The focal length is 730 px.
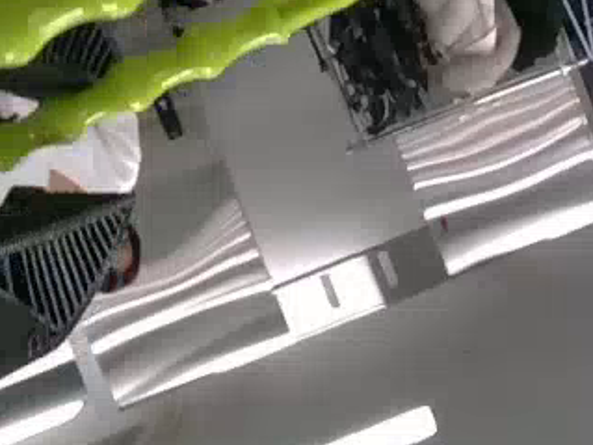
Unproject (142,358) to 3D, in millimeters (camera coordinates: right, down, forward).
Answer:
(-822, 722, 4098)

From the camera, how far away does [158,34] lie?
3.869 m

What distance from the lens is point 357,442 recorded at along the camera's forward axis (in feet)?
10.171

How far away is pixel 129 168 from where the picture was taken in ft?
7.666

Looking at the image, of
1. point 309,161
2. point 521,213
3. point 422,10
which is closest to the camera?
point 422,10

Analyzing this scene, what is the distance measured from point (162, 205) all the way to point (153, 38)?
2.918 ft

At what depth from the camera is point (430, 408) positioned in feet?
10.726

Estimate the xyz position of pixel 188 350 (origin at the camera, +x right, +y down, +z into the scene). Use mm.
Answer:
(-574, 684, 4087)

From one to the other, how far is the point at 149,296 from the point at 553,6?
2.529 meters

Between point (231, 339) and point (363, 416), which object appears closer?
point (363, 416)

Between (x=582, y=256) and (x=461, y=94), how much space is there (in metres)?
1.446

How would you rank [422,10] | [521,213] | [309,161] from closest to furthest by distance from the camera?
[422,10] → [521,213] → [309,161]

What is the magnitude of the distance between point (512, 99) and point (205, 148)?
1.649 metres

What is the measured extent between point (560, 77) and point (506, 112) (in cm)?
34.1

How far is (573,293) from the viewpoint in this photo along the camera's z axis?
3833 mm

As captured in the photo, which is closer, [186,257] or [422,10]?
[422,10]

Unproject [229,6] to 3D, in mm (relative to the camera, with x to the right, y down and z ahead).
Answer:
(-457, -1481, 4940)

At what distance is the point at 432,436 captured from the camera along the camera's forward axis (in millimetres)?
2984

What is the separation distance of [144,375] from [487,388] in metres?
1.884

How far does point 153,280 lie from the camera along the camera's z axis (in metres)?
4.022

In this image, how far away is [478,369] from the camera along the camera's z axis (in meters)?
3.443

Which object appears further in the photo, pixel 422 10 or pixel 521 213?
pixel 521 213

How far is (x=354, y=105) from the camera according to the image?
3.408 m
